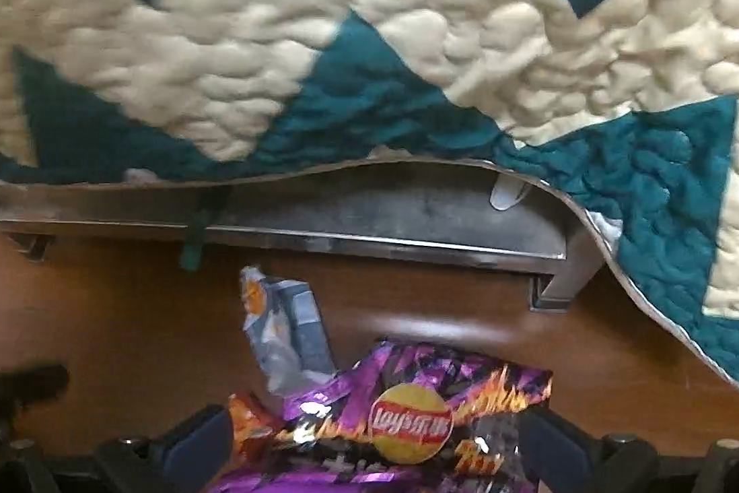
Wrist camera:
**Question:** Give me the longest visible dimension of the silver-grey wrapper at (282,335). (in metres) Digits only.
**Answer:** 0.102

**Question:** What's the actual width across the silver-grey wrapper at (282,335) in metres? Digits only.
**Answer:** 0.065

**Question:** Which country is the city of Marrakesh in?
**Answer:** Marrakesh is in Morocco.

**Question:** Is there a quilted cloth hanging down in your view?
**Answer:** Yes, a quilted cloth hangs across the top of the view.

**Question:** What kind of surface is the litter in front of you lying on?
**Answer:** A brown, wood-look floor.

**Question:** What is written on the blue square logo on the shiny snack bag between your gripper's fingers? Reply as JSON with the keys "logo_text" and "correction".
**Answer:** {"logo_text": "Lay's, with Chinese characters beside it", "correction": "The logo is not a blue square; it is a round yellow one with a red banner."}

